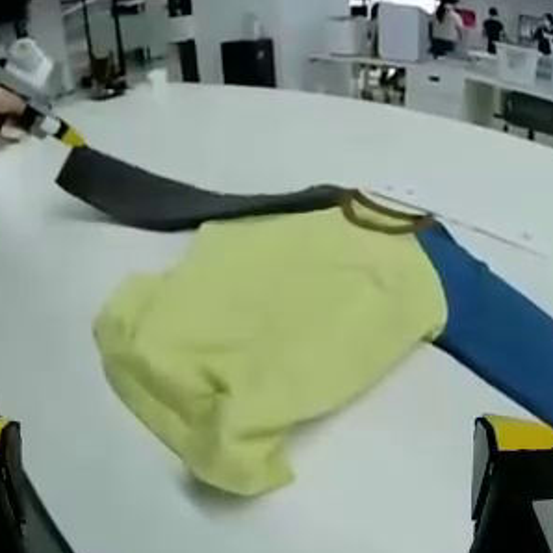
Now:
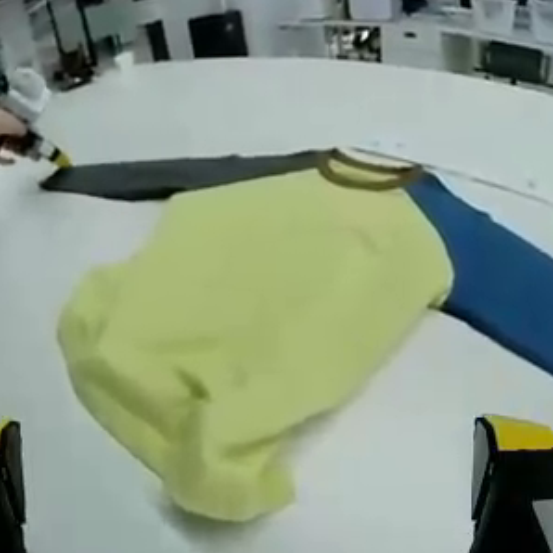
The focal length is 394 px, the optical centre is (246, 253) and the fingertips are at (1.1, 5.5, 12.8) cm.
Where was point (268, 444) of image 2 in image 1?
[272, 436]
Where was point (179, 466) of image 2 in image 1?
[197, 447]
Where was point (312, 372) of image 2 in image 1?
[317, 381]
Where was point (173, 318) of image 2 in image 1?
[200, 327]
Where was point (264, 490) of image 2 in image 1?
[268, 472]
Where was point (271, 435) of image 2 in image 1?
[279, 428]
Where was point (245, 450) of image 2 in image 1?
[255, 438]
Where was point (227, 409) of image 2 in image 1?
[243, 403]
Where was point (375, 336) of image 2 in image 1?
[374, 359]
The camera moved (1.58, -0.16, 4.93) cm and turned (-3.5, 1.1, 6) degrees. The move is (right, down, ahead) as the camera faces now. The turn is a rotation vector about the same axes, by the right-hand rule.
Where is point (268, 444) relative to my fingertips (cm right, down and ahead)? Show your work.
Same point in image 1: (272, 436)
Lens distortion: significant, but it mostly cancels in the depth
With the camera's turn undone = (272, 436) rotated by (3.5, -1.1, -6) degrees = (281, 404)
Disparity in y = 404 - 444 = -40 px
Pixels from centre = 404 - 253 = 151 px
Depth = (focal length · move down - pixels from centre · move ahead) / disparity = (394 · (-0.16) - 151 · 4.93) / (-40) = (-63.04 - 744.43) / (-40) = -807.47 / (-40) = 20.2 cm
Right of the camera ≈ 1.2 cm
Down from the camera ≈ 10.7 cm
Offset = (right, down, depth) - fingertips = (1.2, 10.7, 20.2) - (1.1, 5.5, 12.8) = (0.1, 5.2, 7.4) cm
Between the fingers? no
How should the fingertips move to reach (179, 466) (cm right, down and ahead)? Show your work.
Same point in image 1: (197, 447)
Lens distortion: too large to triangulate
Depth ≈ 18.5 cm
Right of the camera ≈ -3.6 cm
Down from the camera ≈ 11.4 cm
Offset = (right, down, depth) - fingertips = (-3.6, 11.4, 18.5) - (1.1, 5.5, 12.8) = (-4.7, 5.9, 5.7) cm
Between the fingers? no
